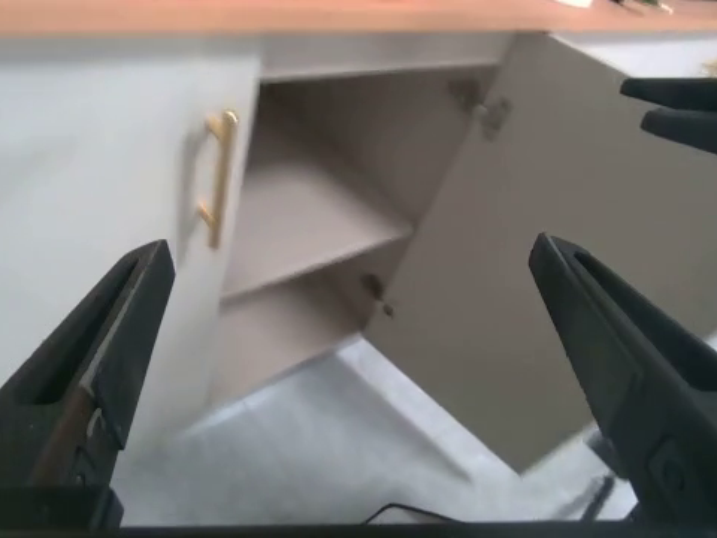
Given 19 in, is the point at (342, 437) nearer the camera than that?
no
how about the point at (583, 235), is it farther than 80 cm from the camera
no
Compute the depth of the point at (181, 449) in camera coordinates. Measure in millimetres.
867 mm from the camera.
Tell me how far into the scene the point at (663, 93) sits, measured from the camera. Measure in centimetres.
Around 36.3 cm.
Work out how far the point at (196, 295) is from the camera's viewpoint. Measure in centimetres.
I'd estimate 54.3 cm.
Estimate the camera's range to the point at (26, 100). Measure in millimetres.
It's roughly 268 mm from the lens.
